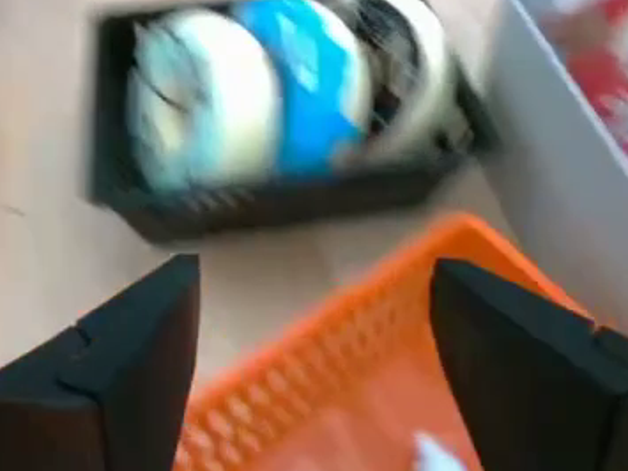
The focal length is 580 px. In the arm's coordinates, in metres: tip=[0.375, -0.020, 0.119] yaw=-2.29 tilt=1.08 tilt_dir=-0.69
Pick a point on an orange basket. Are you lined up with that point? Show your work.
Orange basket: at (344, 372)
Spot straight below the gripper: (306, 450)
Error right in the picture ≈ 0.013 m
Error up in the picture ≈ 0.021 m
Picture right, in the arm's axes = (cos(yaw), sin(yaw)) = (cos(-2.29), sin(-2.29)) = (-0.659, -0.752)
Picture up, in the arm's axes = (-sin(yaw), cos(yaw)) = (0.752, -0.659)
Move = error right · picture right + error up · picture up = 0.013 · (-0.659, -0.752) + 0.021 · (0.752, -0.659) = (0.007, -0.024) m
Target = tip + move = (0.375, -0.020) + (0.007, -0.024) = (0.382, -0.044) m
Distance to move = √(0.007² + (-0.024)²) = 0.025 m
Lined up (within 0.02 m)? 0.025 ≥ 0.02, so no
